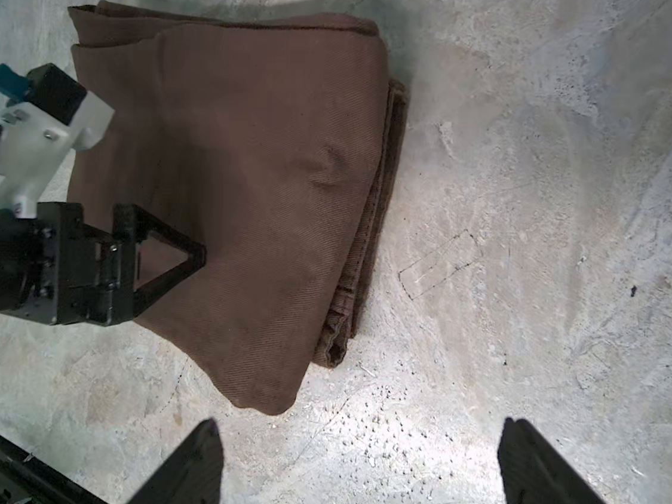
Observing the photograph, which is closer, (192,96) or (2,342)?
(192,96)

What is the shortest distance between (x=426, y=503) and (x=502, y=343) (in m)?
0.106

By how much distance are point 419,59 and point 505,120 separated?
0.071 meters

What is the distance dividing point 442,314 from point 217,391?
201 mm

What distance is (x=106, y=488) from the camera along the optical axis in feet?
1.373

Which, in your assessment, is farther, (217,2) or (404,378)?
(217,2)

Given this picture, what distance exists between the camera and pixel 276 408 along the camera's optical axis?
0.285m

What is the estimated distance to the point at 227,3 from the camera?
0.345 m

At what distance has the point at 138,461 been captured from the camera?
1.298 ft

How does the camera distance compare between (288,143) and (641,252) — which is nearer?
(641,252)

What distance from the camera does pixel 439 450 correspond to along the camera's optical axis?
255 mm

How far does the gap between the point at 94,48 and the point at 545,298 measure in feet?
1.383

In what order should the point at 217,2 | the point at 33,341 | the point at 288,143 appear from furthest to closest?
the point at 33,341
the point at 217,2
the point at 288,143

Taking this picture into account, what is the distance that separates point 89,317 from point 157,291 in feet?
0.128

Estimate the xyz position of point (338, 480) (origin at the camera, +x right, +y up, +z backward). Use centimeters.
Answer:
(0.3, -14.4, -29.1)

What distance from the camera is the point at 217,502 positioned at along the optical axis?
0.098 metres

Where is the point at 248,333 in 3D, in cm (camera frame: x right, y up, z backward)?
(-6.0, -5.2, -29.5)

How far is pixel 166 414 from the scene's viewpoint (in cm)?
37.7

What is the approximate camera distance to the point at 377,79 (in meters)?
0.239

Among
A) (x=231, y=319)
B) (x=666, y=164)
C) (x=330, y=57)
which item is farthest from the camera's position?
(x=231, y=319)

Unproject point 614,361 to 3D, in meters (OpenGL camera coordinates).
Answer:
(0.145, -0.053, -0.208)

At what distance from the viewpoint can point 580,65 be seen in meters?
0.211
